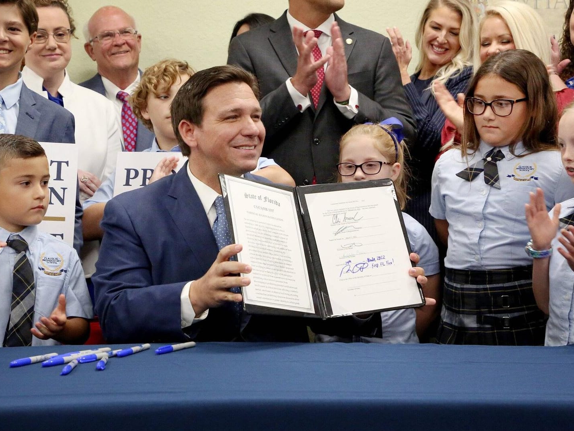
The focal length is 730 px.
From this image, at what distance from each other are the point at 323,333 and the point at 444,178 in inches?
37.3

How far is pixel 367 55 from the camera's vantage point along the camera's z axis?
11.4 feet

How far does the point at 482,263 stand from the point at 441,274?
438 millimetres

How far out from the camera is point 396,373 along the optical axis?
5.56ft

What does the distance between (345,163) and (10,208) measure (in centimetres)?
129

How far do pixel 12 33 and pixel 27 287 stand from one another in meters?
1.32

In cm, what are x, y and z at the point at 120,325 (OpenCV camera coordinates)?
(-49, 33, 216)

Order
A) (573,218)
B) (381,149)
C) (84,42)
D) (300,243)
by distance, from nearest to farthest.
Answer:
(300,243), (573,218), (381,149), (84,42)

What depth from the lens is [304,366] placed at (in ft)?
5.72

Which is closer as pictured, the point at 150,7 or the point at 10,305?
the point at 10,305

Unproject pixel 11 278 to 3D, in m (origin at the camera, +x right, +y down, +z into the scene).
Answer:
(-0.94, 0.22, 2.47)

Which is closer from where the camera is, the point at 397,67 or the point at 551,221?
the point at 551,221

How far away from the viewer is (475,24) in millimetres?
3738

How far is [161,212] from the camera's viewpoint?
233cm

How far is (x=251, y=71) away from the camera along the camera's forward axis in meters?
3.45

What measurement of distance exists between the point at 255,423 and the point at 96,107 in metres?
2.75

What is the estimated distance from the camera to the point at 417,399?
1.51m

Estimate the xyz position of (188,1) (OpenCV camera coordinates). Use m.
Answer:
(-0.66, -1.44, 4.89)

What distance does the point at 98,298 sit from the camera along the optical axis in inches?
88.9

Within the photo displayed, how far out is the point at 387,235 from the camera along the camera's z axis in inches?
86.3

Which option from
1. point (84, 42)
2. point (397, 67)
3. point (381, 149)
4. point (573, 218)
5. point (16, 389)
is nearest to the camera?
point (16, 389)

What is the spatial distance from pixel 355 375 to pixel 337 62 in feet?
5.84
